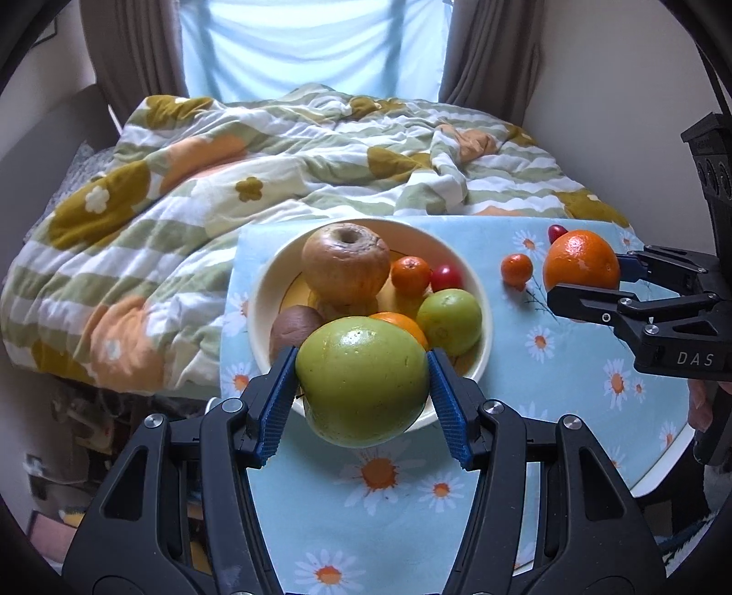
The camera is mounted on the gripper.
Which sits closer to the camera, the big green apple seen at (361, 380) or the wrinkled brown apple seen at (346, 263), in this frame? Answer in JSON.
=> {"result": "big green apple"}
Compute the norm of the vector from the cream fruit bowl seen at (260, 298) to the kiwi seen at (295, 327). (in cm) Round it. Answer in JSON.
=> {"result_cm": 5}
depth from camera for the point at (254, 142)
(in cm) Round it. Answer in JSON.
=> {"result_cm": 70}
For this photo, is the point at (574, 305) or the cream fruit bowl seen at (260, 298) closer to the camera? Answer in JSON.
=> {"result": "point at (574, 305)"}
Report the depth value at the kiwi seen at (295, 327). (in cm) Round it. Answer in JSON.
=> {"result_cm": 20}
Of the point at (563, 121) and the point at (384, 507), which has the smaller depth? Answer in JSON.
=> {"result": "point at (384, 507)"}
Can you tell how far the point at (439, 71) is from the camera? (in cm) Round it. Answer in JSON.
=> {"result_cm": 117}
I need to know: is the point at (299, 387) nearer the camera than the point at (219, 470) is? Answer in JSON.
=> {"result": false}
